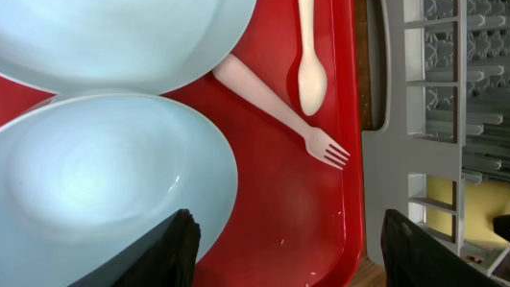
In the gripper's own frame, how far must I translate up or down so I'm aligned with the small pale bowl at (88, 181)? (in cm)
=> 4.0 centimetres down.
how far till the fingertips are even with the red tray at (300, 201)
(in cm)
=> 15.1 centimetres.
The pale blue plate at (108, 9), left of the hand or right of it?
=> Left.
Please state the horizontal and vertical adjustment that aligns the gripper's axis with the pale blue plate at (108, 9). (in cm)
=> 10.4 centimetres to the left / 4.9 centimetres up.
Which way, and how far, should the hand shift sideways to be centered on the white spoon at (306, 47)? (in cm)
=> 1.4 centimetres to the right.
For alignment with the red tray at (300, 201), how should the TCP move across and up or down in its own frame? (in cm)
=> 0.9 centimetres to the right / 12.3 centimetres down.
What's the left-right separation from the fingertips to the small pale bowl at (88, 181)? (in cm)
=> 11.5 centimetres to the left.
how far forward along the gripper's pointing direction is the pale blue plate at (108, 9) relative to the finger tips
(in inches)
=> 4.5 inches.
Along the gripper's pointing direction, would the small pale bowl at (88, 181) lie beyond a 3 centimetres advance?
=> Yep.
